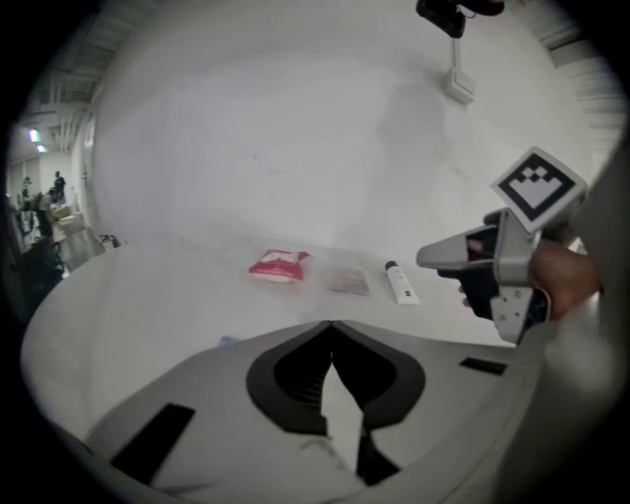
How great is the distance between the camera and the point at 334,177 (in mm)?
344

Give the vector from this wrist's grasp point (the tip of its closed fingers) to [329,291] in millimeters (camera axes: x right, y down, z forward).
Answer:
(7, 21, 139)

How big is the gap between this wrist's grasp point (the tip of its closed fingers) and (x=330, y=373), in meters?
0.087

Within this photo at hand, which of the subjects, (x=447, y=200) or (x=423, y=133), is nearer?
(x=423, y=133)

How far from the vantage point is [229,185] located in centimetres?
36.7

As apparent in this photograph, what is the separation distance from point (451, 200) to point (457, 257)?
1.123 feet

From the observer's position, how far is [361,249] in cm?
39.8

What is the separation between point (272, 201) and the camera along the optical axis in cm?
37.6

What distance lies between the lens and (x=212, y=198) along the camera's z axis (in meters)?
0.382

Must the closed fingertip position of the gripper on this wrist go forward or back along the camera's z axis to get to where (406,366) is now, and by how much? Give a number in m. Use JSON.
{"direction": "back", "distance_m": 0.063}

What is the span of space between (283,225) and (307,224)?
0.226 ft

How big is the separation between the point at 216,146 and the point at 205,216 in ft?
0.719

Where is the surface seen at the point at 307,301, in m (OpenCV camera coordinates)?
(-0.020, 0.081, 0.218)

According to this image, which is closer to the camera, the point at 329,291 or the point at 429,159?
the point at 329,291

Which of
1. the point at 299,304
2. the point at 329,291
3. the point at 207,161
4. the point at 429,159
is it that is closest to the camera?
the point at 299,304

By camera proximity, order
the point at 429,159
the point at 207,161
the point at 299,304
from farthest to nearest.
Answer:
the point at 207,161 > the point at 429,159 > the point at 299,304

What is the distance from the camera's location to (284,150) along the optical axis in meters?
0.327

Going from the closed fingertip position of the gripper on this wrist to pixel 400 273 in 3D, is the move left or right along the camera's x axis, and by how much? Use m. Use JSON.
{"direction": "right", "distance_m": 0.171}

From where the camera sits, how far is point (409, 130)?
27.4 centimetres

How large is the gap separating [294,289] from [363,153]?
13.50 inches

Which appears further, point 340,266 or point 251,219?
point 251,219

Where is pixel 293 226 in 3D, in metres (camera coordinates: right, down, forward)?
(-0.072, -0.060, 0.395)

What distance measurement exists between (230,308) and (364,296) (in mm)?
217

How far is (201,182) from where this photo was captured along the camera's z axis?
1.200 feet

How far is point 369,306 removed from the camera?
0.771 ft

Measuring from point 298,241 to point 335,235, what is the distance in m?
0.102

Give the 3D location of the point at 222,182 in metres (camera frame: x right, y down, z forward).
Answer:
(-0.284, -0.193, 0.364)
